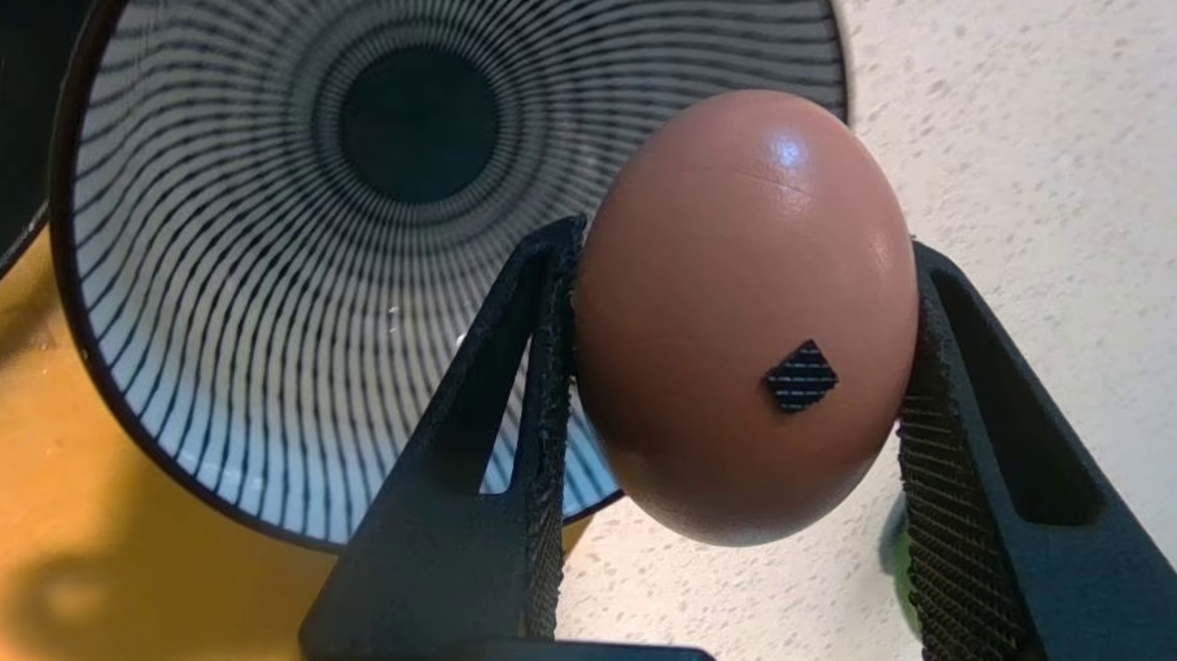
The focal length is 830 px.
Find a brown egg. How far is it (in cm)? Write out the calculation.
Pixel: (749, 254)
Edges: (577, 317), (917, 317)
Size in the image = 917 - 577 = 340 px
Real size ≈ 4.1 cm
Distance from the camera = focal length · real size / size in the image = 830 · 4.1 / 340 = 10.0 cm
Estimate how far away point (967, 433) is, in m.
0.085
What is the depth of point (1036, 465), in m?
0.087
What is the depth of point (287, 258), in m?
0.134
